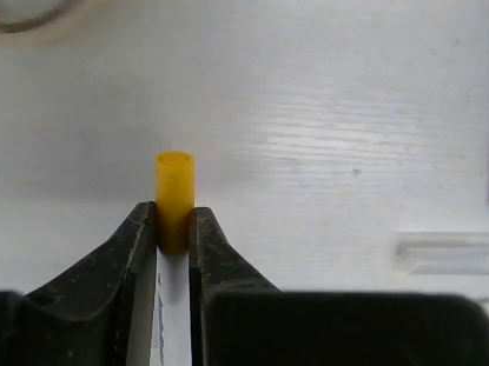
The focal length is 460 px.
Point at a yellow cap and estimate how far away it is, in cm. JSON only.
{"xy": [173, 166], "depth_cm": 13.3}
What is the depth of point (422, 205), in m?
0.179
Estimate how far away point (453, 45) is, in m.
0.156
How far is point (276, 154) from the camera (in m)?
0.173
